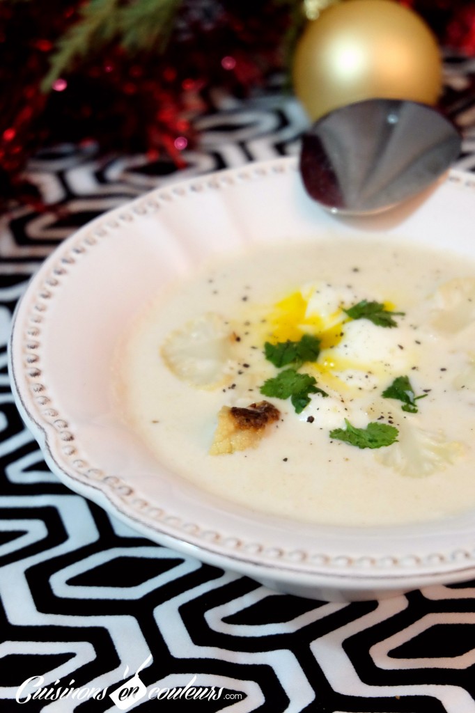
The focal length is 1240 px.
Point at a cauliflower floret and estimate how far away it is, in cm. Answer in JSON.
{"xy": [419, 451], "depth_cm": 39.4}
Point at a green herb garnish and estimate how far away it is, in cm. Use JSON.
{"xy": [366, 435], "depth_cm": 40.0}
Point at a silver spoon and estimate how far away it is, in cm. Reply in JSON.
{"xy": [376, 154], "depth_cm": 50.9}
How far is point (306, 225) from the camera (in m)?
0.501
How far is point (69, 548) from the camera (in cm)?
40.9
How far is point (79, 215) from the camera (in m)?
0.559
